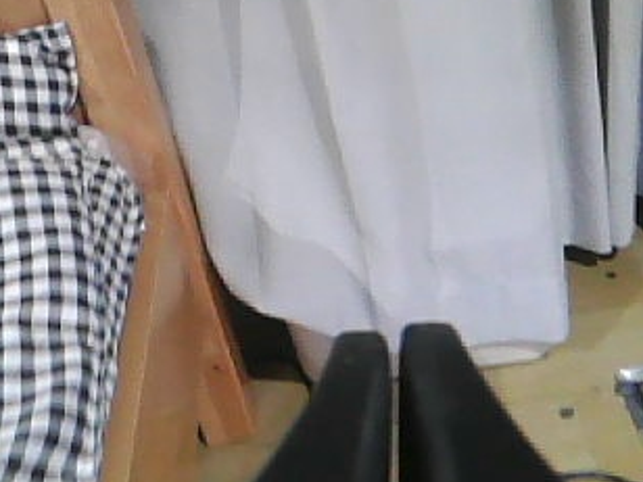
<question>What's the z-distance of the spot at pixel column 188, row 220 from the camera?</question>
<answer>112.6 cm</answer>
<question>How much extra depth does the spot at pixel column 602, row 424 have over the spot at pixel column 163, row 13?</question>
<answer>20.8 cm</answer>
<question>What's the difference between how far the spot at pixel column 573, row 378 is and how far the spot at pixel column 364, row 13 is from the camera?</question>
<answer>28.8 cm</answer>
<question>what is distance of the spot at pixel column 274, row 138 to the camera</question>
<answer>112.5 cm</answer>
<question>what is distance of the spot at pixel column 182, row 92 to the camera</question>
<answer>110.1 cm</answer>
